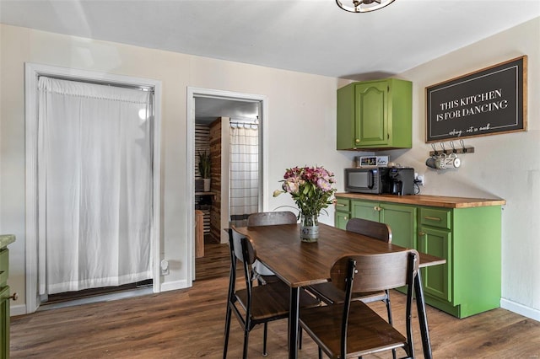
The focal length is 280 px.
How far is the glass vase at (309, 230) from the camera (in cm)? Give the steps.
Edge pixels: (309, 214), (309, 242)
Real span ≈ 16.7 cm
Apparent span = 242 - 214 = 28 px
Depth = focal length × real span / apparent span = 280 × 16.7 / 28 = 167.0 cm
